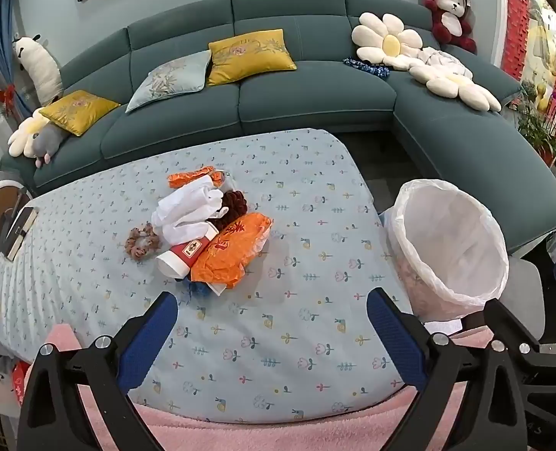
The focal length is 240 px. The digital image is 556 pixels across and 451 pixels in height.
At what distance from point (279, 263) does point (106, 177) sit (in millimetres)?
566

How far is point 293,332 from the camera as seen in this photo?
0.939 ft

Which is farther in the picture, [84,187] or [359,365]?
[84,187]

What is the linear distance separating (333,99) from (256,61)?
0.403m

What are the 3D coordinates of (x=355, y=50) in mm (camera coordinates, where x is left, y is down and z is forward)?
(-474, -1045, 1070)

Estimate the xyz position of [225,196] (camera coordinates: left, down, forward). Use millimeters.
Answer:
(84, -47, 372)

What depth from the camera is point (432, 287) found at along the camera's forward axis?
0.268 m

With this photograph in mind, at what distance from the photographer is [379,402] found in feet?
0.711

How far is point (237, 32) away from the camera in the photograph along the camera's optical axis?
3.363ft

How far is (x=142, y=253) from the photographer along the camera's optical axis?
1.204 ft

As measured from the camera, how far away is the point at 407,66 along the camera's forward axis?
3.126 ft

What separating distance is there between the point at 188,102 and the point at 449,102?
1.120 metres

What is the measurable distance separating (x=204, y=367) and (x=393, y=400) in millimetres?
246

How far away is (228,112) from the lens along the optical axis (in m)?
0.861

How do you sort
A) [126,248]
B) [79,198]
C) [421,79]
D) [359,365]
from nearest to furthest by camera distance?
1. [359,365]
2. [126,248]
3. [79,198]
4. [421,79]

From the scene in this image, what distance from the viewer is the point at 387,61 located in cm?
99.6

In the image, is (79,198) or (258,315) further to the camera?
(79,198)
